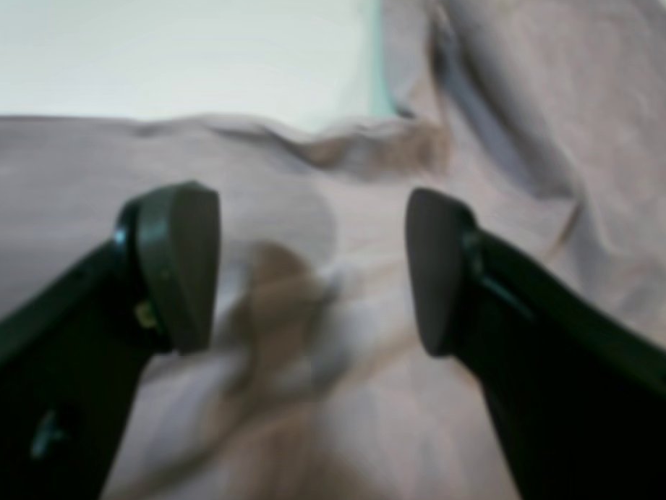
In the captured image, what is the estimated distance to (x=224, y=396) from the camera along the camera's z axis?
126mm

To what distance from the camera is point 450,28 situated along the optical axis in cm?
16.3

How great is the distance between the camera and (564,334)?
2.47 inches

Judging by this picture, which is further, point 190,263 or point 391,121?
point 391,121

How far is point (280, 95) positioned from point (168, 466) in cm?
13.3

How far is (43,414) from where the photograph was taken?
0.058 metres

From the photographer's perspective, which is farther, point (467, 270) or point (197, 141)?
point (197, 141)

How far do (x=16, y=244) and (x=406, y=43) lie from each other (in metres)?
0.155

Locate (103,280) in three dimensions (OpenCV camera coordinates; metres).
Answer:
(-0.043, 0.006, 0.073)

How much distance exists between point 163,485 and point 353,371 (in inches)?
2.73

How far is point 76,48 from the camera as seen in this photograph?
0.138 metres

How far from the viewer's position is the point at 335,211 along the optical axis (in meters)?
0.128

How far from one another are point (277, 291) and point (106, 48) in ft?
0.363

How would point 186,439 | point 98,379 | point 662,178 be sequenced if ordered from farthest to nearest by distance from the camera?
point 662,178 > point 186,439 > point 98,379

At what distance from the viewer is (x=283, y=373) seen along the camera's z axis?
0.430 ft

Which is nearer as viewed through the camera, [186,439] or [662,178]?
[186,439]

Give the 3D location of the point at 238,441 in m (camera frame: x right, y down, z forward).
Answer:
(-0.030, 0.061, 0.126)

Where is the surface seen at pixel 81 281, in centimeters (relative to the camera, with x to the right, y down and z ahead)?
(-4.7, 0.6, 7.2)

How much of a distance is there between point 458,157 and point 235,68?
92 mm

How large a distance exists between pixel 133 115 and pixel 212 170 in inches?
1.39

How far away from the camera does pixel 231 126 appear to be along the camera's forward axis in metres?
0.143

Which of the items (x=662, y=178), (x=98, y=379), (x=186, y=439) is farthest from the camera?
(x=662, y=178)

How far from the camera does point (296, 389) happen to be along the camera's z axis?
131mm
